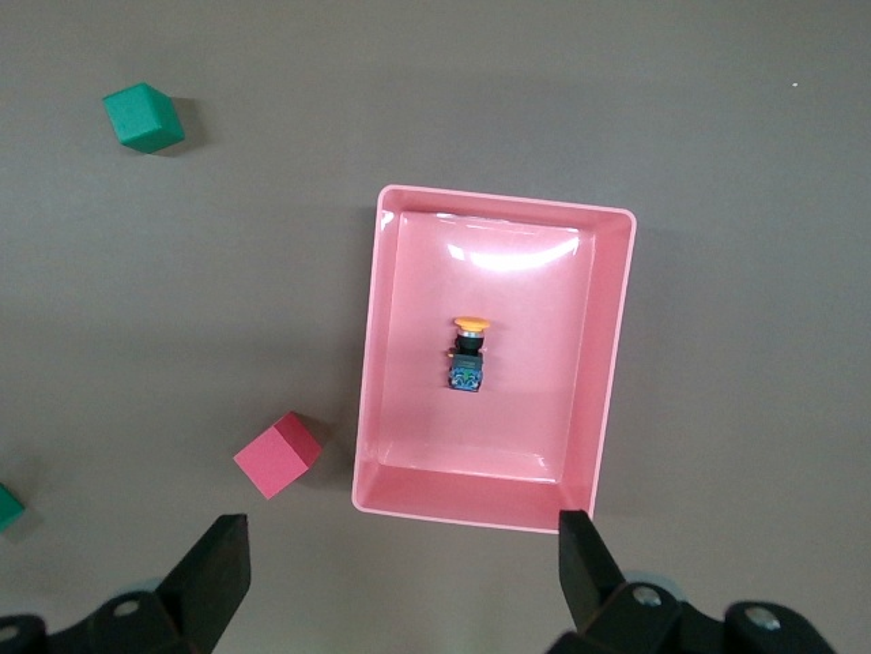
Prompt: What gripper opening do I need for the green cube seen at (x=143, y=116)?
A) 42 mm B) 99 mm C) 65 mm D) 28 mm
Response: C

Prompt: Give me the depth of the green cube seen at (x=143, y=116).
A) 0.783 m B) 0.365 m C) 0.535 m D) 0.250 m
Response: C

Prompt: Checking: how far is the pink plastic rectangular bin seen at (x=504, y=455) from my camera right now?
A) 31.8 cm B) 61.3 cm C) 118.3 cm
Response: B

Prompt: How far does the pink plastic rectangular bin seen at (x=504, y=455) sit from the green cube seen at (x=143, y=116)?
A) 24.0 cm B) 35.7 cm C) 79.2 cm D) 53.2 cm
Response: D

